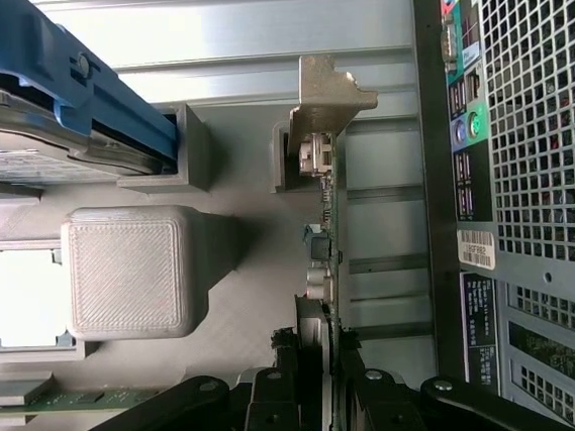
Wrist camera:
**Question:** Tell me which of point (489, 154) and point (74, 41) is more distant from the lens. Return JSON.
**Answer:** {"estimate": "point (489, 154)"}

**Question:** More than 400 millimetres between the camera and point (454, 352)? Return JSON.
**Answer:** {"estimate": false}

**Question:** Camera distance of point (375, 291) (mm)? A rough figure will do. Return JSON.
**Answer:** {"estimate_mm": 228}

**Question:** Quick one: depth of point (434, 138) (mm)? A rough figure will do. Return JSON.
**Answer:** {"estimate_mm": 210}

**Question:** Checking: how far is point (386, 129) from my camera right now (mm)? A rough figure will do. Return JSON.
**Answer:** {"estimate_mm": 228}

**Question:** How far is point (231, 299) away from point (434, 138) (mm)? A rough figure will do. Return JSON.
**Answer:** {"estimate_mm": 141}

